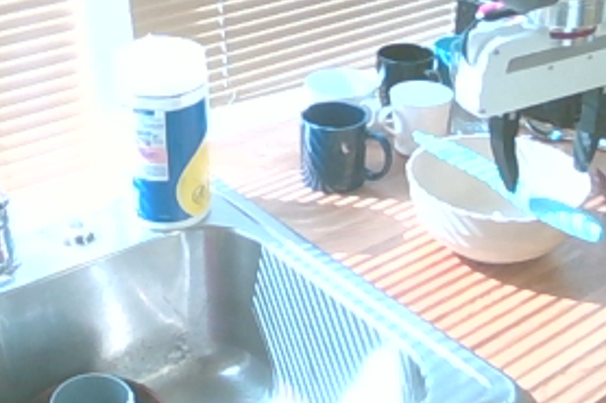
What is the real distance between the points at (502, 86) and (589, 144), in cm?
14.4
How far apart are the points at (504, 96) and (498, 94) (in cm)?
0.8
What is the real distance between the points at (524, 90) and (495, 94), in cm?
3.0
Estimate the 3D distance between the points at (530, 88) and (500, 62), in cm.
4.8
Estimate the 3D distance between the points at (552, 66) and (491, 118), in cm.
7.2
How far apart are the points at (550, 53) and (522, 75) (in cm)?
3.4
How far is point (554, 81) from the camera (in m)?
0.786
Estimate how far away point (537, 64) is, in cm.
77.3
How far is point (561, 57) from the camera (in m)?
0.780
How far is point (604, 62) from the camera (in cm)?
79.7
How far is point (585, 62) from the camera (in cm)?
78.9
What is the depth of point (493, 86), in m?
0.765
